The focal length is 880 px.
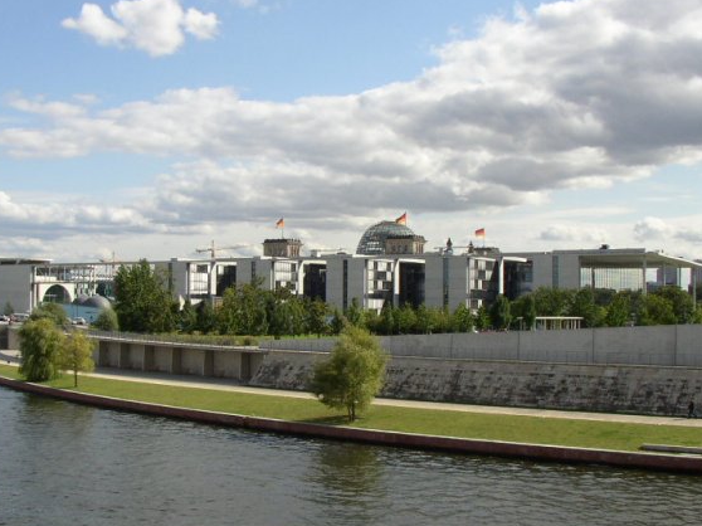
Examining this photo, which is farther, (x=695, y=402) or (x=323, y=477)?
(x=695, y=402)

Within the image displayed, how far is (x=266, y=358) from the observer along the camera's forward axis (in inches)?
2883

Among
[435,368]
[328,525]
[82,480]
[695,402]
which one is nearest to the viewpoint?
[328,525]

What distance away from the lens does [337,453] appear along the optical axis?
44353 mm

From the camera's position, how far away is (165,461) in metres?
41.4

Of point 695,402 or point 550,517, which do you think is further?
point 695,402

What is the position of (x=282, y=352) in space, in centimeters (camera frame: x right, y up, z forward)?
(-561, -738, 7186)

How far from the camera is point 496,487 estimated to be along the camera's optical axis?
35621 mm

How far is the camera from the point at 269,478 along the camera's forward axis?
37.4 meters

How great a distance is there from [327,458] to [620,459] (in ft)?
44.7

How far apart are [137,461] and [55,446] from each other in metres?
7.51

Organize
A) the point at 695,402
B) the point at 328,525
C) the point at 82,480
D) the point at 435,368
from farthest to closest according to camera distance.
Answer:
the point at 435,368, the point at 695,402, the point at 82,480, the point at 328,525

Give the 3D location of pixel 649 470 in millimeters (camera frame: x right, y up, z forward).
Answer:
(13284, -9226, 39437)

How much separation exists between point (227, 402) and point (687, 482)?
32.9 metres

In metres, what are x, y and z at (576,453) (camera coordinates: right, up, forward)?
(10.57, -8.95, 41.46)

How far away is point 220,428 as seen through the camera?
2094 inches

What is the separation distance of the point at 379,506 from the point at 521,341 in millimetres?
27828

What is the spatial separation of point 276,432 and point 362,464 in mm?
11249

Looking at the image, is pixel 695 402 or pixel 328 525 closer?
pixel 328 525

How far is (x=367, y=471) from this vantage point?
39.6m

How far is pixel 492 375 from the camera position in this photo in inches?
2236

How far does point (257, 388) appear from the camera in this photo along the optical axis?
2755 inches

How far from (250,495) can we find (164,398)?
3146cm
